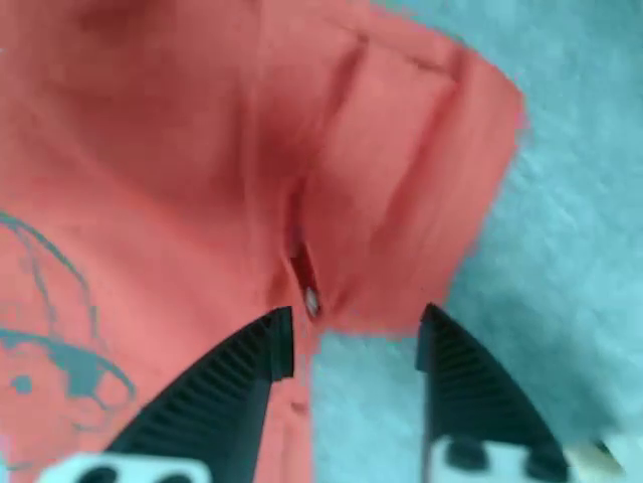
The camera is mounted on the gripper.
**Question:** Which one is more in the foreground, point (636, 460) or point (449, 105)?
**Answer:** Between point (636, 460) and point (449, 105), the one closer to the camera is point (449, 105).

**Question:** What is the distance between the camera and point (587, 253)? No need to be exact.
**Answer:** Relative to the camera, point (587, 253) sits at a depth of 18 cm.

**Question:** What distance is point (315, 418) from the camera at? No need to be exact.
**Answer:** From the lens, point (315, 418) is about 21 cm away.

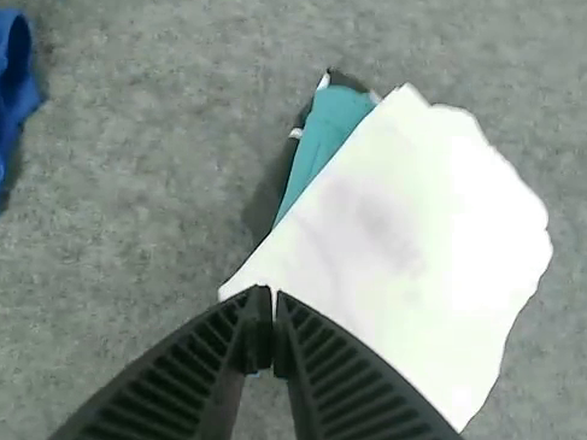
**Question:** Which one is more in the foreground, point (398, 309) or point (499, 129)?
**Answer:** Between point (398, 309) and point (499, 129), the one closer to the camera is point (398, 309).

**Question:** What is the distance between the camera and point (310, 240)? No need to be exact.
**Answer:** Relative to the camera, point (310, 240) sits at a depth of 30 cm.

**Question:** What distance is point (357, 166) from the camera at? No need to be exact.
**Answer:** From the lens, point (357, 166) is about 30 cm away.

